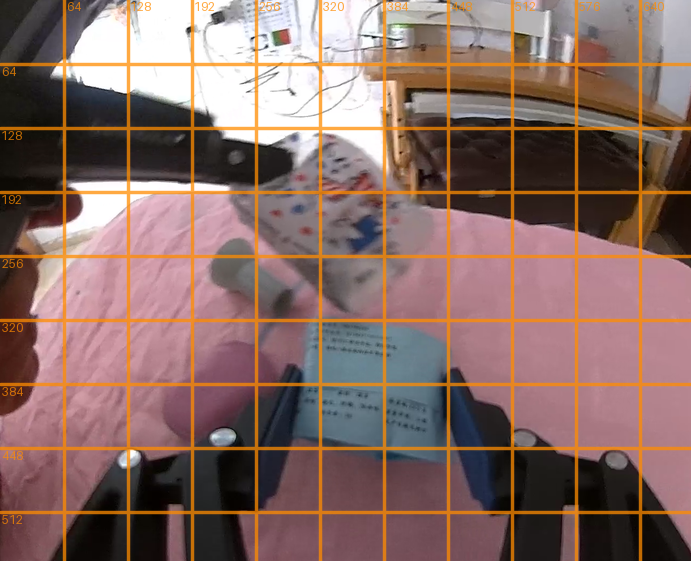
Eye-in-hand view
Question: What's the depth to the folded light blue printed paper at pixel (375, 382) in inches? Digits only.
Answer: 4.1

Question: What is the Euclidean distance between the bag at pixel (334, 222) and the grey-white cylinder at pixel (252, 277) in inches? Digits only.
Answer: 2.8

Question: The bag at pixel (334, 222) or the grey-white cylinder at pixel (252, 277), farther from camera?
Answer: grey-white cylinder

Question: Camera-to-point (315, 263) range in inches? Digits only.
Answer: 5.0

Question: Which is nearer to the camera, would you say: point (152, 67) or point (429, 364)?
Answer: point (429, 364)

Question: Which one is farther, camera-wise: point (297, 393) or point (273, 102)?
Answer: point (273, 102)

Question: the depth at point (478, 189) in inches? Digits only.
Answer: 33.3

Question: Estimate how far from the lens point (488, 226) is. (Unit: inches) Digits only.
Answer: 8.2

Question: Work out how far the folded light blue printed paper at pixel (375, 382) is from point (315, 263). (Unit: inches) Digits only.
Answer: 2.0

